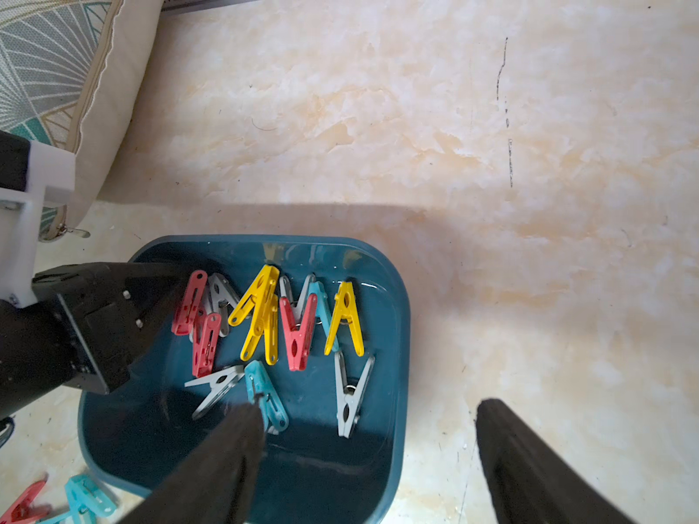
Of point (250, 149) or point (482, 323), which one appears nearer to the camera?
point (482, 323)

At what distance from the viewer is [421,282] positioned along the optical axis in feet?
0.78

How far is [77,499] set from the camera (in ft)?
0.91

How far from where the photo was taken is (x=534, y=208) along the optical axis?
0.744 ft

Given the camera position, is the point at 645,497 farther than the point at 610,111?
No

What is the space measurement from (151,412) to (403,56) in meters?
0.40

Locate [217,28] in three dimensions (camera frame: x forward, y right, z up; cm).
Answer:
(40.9, -18.1, 30.0)

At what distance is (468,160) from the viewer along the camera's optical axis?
253 mm

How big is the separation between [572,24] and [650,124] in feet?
0.37

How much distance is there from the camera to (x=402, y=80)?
29.6 centimetres

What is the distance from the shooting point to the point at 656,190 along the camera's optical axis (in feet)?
0.67

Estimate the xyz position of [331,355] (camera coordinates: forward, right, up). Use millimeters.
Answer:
(242, -14, -71)

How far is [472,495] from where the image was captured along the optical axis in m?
0.19

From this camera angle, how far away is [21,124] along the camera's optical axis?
255mm

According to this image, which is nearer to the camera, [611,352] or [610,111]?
[611,352]

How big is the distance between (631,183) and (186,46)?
0.54 metres

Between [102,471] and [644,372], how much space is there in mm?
361
